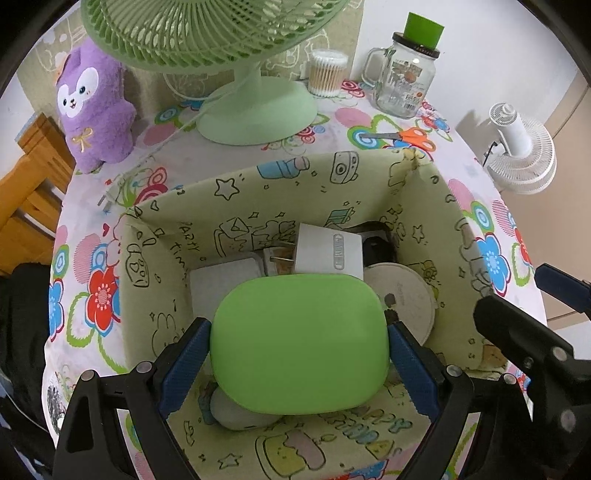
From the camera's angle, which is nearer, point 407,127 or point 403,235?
point 403,235

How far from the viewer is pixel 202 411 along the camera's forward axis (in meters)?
0.110

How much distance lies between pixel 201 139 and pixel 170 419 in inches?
11.79

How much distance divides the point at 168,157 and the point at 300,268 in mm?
238

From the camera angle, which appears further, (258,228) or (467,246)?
(258,228)

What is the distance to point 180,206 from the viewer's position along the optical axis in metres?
0.109

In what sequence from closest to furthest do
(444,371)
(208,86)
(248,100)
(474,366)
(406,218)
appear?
(444,371)
(474,366)
(406,218)
(248,100)
(208,86)

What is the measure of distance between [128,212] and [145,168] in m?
0.195

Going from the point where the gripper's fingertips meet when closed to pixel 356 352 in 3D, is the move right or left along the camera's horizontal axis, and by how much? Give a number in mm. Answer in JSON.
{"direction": "right", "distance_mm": 28}

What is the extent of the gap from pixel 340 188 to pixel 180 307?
0.127 meters

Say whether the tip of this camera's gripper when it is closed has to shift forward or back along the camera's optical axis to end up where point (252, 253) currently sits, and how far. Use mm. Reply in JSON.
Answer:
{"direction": "forward", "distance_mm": 30}

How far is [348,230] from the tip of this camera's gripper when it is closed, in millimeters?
96

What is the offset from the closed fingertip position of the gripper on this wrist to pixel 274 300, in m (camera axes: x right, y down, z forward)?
(-0.011, -0.014, -0.020)

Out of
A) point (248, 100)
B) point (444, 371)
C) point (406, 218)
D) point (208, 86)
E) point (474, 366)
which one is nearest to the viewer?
point (444, 371)

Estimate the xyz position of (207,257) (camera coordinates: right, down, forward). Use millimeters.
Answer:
(-67, 0, 160)

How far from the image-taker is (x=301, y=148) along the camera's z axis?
0.810ft

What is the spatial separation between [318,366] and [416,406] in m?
0.049

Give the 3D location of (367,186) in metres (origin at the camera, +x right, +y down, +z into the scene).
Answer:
(0.045, -0.046, 0.136)

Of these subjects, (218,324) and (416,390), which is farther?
(218,324)

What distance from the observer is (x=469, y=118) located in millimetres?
470

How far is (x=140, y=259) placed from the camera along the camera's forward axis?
0.102 meters

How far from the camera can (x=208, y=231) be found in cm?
13.3

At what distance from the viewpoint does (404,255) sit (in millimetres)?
169

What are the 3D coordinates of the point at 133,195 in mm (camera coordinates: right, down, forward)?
(-201, -76, 217)

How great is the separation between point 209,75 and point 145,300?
14.52 inches

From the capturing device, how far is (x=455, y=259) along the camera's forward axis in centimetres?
11.7

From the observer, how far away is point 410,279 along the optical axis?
0.483 feet
